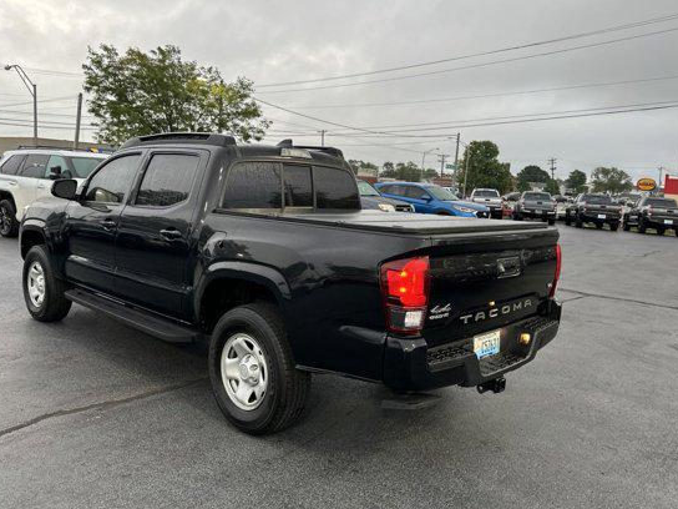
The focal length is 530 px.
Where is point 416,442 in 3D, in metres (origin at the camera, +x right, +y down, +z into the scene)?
(0.50, 1.20, 3.45)

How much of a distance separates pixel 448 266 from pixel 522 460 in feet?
4.42

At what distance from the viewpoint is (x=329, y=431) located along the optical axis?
3.54 metres

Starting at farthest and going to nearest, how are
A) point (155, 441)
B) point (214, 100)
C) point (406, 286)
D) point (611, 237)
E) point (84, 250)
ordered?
point (214, 100) → point (611, 237) → point (84, 250) → point (155, 441) → point (406, 286)

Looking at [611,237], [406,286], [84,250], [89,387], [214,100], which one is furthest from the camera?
[214,100]

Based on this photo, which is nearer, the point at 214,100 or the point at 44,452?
the point at 44,452

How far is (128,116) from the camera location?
33801 millimetres

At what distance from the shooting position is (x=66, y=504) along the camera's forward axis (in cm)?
264

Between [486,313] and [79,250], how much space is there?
12.3 ft

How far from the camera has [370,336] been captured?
2812 mm

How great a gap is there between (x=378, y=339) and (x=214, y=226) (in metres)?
1.49

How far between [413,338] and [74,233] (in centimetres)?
368

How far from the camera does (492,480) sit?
9.91ft

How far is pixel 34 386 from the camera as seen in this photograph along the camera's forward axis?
407cm

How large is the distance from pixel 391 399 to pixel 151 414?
1669 mm

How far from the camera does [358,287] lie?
2818 millimetres

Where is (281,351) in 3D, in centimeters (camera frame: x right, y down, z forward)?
(-34, 57, 318)

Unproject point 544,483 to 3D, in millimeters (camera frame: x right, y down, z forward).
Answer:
(1147, 1278, 3010)

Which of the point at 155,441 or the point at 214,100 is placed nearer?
the point at 155,441

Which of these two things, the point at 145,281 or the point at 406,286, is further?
the point at 145,281

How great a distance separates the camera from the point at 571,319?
6.90 metres

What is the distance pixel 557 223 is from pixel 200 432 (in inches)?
1149

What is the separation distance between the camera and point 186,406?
12.6 ft
